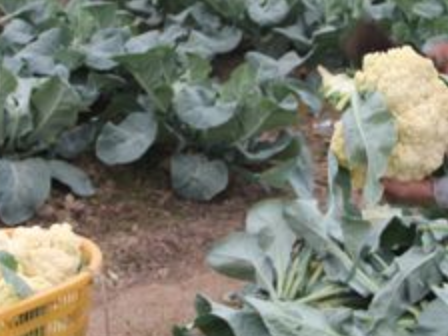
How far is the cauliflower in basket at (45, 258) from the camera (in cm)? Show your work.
Edges: (6, 248), (82, 248)
Real span ≈ 23.5 cm
Span in the image = 82 − 6 = 76 px
Focal length ≈ 1020 px
Distance = focal length × real span / span in the image = 1020 × 23.5 / 76 = 315.4 cm
